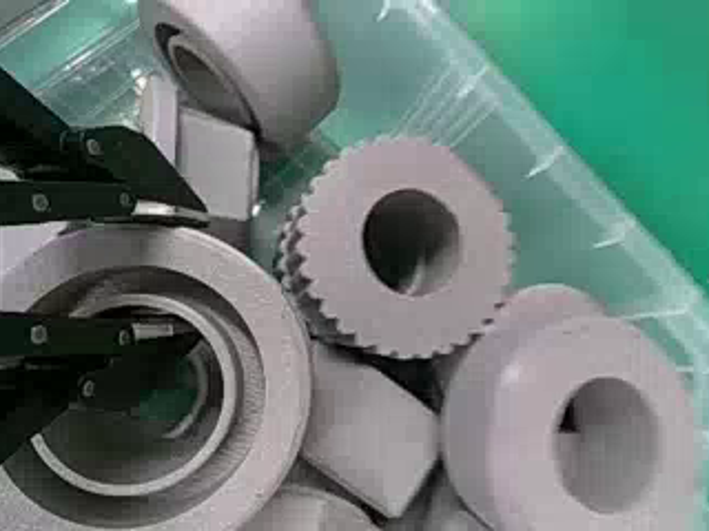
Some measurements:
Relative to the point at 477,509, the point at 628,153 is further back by 0.213 m.
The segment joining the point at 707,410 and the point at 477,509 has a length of 0.124 m.
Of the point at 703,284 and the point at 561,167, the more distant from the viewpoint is the point at 703,284.
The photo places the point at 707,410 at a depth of 0.210 m.
